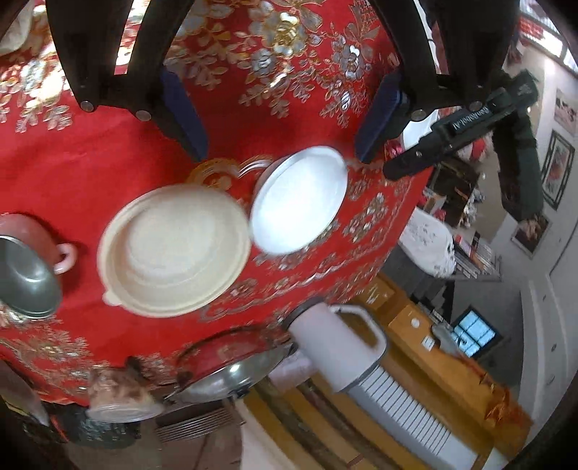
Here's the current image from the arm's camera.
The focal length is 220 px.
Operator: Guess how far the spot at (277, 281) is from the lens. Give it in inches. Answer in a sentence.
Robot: From the viewpoint of this photo, the spot at (277, 281) is 15.4 in away.
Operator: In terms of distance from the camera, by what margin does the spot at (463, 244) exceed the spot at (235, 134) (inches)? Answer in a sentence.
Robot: In this image, the spot at (463, 244) is behind the spot at (235, 134) by roughly 87.3 in.
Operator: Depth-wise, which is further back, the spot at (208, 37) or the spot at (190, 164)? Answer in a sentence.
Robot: Comparing the spot at (190, 164) and the spot at (208, 37), the more distant object is the spot at (190, 164).
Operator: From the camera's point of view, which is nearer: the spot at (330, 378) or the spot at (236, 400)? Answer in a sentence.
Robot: The spot at (330, 378) and the spot at (236, 400) differ in depth, and the closer of them is the spot at (330, 378).
